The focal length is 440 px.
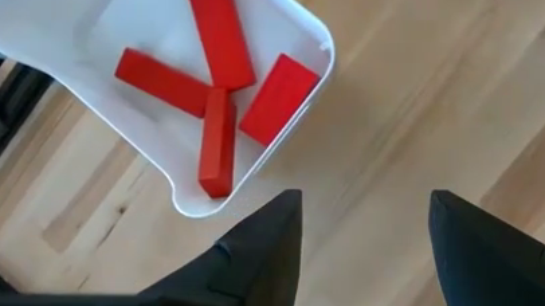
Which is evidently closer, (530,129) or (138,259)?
(530,129)

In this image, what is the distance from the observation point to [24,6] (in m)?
0.305

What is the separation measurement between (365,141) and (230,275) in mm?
262

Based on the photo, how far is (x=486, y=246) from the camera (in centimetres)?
7.2

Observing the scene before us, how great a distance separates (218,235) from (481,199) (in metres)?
0.201

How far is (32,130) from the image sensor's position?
0.389 metres

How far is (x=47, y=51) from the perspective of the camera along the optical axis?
12.80 inches

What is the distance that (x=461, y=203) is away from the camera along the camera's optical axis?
9.3 centimetres

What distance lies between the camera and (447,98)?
0.298 m

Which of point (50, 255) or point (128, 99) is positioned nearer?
point (128, 99)

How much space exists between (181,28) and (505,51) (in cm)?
24.1

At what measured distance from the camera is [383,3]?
30.5 cm

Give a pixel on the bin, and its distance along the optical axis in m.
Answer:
(48, 19), 0.326 m

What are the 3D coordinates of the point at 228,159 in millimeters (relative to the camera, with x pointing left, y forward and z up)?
(27, 290, -4)

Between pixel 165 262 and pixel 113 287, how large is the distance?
2.04 inches

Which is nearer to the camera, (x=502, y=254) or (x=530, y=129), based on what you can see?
(x=502, y=254)

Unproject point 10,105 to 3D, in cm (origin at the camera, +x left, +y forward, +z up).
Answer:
(20.6, 37.3, 3.8)

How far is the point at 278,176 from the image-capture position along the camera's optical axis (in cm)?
33.5
